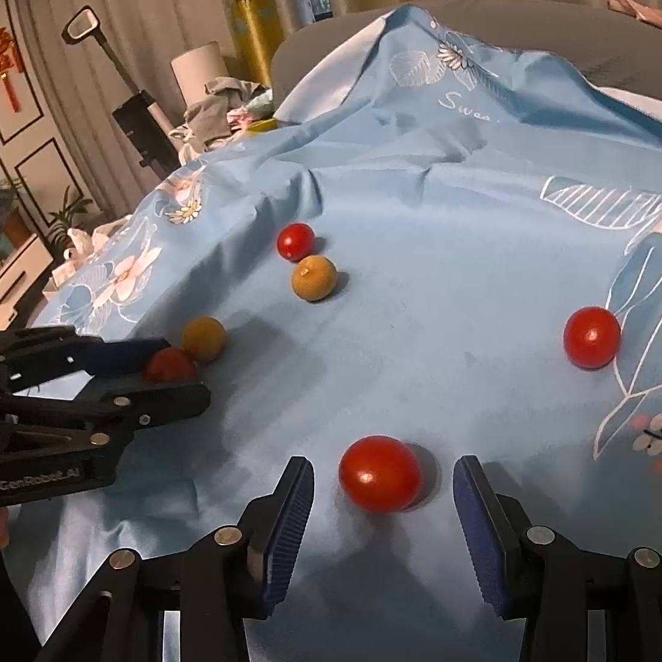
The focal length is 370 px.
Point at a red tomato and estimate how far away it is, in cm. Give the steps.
Pixel: (378, 469)
Edges: (339, 473), (420, 473)
Span in the image = 420 - 339 = 81 px
True span: about 2.8 cm
Depth = focal length * true span / span in the image = 370 * 2.8 / 81 = 12.8 cm
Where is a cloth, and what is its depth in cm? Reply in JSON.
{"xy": [478, 190], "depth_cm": 22.7}
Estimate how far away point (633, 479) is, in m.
0.102
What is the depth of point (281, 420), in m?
0.166
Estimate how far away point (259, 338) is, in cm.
20.3
